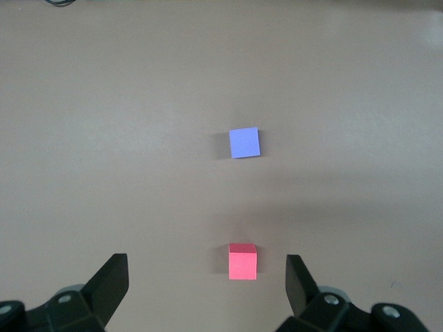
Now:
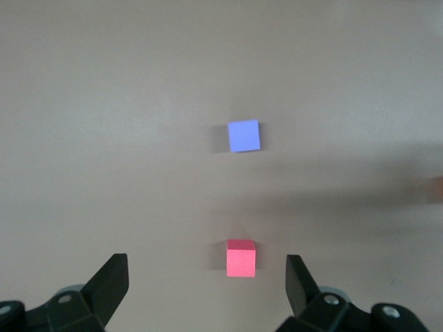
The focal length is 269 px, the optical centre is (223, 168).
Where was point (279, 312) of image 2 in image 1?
[279, 313]
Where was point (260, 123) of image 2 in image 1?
[260, 130]
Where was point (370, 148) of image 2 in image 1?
[366, 153]
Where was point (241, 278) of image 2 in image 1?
[243, 281]
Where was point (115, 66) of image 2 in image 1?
[122, 77]
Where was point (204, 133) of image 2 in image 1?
[206, 140]
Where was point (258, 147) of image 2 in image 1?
[258, 154]
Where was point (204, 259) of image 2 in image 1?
[207, 263]
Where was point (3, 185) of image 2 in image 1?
[14, 191]
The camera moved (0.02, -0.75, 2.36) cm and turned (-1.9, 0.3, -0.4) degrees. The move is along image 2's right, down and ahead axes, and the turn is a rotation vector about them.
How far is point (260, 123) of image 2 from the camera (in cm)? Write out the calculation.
Same point in image 1: (260, 130)
Lens distortion: small
Without the rotation = (260, 130) rotated by (1.9, -0.3, 0.4) degrees = (259, 121)
Shift in y = 121 - 123 = -2 px, too small to triangulate
Depth ≈ 60.7 cm
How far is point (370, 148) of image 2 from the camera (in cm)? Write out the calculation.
Same point in image 1: (366, 153)
Lens distortion: small
Without the rotation = (366, 153) rotated by (1.9, -0.3, 0.4) degrees = (365, 145)
Shift in x = 365 - 370 = -5 px, too small to triangulate
Depth ≈ 61.5 cm
